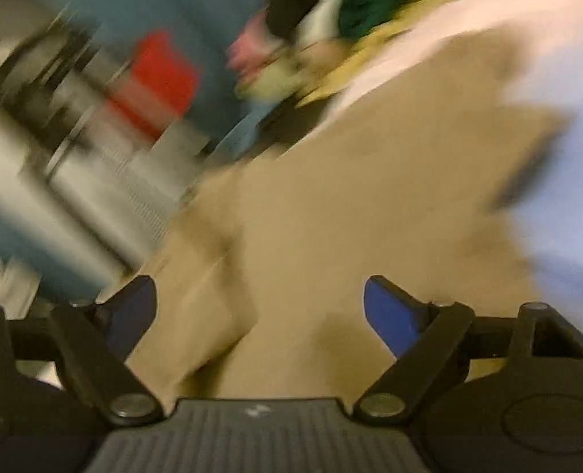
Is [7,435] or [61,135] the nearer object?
[7,435]

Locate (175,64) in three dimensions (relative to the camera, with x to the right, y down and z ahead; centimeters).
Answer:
(-27.8, -41.2, 94.2)

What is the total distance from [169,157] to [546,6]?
86.5 centimetres

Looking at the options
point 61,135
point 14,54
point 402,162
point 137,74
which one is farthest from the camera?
point 61,135

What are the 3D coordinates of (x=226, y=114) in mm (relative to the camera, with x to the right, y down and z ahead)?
(-212, -398, 1338)

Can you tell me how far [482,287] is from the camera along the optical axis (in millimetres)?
171

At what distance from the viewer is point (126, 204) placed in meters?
1.579

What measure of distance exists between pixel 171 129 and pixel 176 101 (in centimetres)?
8.0

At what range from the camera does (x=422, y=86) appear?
24.6 centimetres

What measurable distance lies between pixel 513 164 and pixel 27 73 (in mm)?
929

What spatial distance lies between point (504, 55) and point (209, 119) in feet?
3.980

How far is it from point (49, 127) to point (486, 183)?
1.676 m

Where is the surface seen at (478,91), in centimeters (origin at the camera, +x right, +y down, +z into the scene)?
(10.7, -7.8, 21.4)

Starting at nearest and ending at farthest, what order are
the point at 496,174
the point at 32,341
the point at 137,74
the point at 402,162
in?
the point at 32,341 < the point at 496,174 < the point at 402,162 < the point at 137,74

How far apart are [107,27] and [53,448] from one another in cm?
136.8

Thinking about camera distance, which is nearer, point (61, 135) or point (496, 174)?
point (496, 174)

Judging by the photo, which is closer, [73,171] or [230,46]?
[230,46]

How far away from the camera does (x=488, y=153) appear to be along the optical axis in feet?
0.644

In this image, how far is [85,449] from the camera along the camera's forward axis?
0.048m

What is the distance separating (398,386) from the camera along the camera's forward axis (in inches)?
2.65

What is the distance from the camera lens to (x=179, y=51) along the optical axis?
3.955 ft

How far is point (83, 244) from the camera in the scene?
5.461 ft

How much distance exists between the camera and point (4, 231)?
1.473 meters
